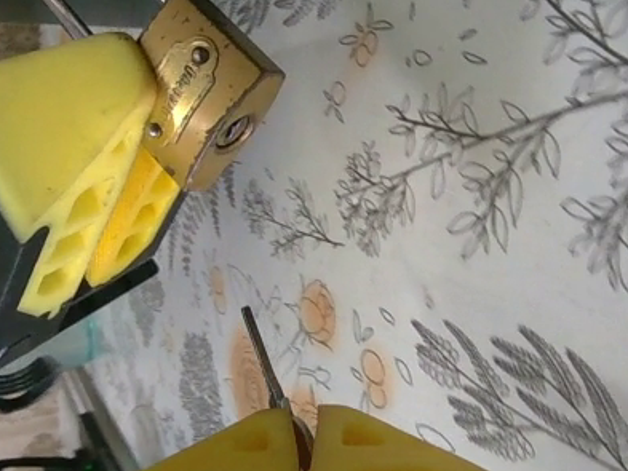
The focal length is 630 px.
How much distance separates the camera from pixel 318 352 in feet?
0.551

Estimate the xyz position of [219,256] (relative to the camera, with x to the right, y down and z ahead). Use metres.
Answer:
(-0.034, 0.007, 0.225)

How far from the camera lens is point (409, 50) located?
0.401 feet

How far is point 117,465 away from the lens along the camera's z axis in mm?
432

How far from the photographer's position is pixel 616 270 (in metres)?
0.089

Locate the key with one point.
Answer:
[261,356]

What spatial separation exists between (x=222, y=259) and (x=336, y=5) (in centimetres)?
10.7

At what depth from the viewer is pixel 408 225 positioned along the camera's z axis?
12.9cm

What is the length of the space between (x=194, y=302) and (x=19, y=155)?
0.495 feet

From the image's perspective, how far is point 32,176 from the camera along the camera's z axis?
11.2 centimetres

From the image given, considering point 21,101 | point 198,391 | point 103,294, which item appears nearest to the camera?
point 21,101

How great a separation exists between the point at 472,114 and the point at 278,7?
0.080 metres

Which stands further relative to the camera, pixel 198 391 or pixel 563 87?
pixel 198 391

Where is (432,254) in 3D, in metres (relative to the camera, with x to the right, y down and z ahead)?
(0.023, 0.004, 0.123)

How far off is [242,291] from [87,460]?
34.3cm

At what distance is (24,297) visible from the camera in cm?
12.8

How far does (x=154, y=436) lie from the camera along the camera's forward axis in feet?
1.118

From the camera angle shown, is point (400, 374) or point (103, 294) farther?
point (103, 294)
